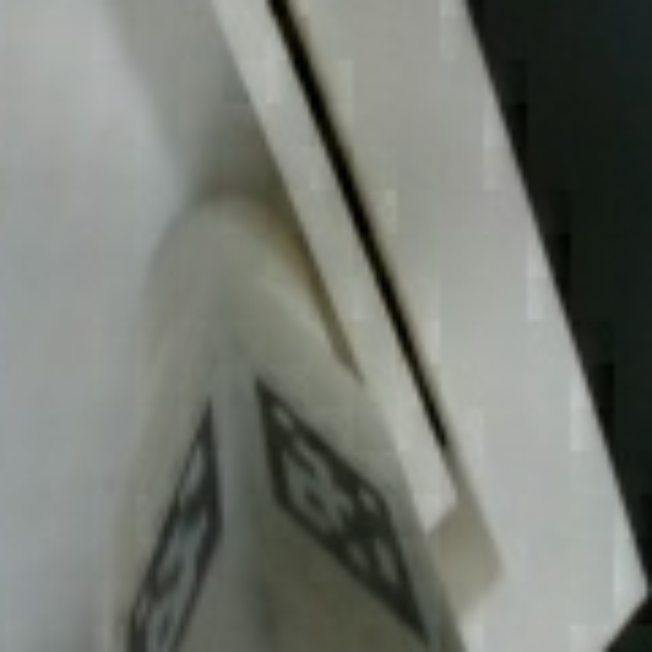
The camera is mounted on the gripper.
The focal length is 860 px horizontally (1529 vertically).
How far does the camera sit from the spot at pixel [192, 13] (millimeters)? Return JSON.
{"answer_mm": 140}
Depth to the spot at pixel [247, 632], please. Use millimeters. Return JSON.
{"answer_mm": 70}
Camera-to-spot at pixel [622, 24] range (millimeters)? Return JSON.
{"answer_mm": 160}
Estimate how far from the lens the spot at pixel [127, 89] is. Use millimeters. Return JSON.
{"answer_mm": 140}
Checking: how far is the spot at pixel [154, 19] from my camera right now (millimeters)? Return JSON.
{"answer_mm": 139}
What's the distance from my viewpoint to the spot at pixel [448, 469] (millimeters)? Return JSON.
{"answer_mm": 139}
